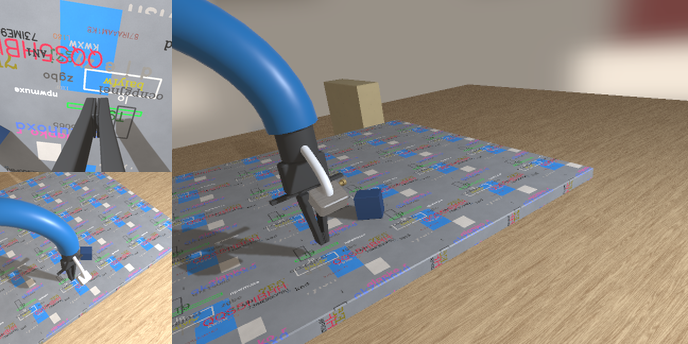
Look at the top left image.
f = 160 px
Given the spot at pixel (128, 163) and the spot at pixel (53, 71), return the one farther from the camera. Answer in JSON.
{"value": "spot at pixel (128, 163)"}
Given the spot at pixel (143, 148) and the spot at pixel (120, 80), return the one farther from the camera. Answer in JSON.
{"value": "spot at pixel (143, 148)"}
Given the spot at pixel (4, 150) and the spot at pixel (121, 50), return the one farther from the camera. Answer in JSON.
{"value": "spot at pixel (4, 150)"}
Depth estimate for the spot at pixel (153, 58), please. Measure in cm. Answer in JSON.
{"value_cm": 13.6}
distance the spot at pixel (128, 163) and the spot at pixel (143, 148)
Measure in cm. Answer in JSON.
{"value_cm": 3.7}
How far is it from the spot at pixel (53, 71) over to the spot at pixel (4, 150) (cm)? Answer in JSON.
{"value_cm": 14.7}
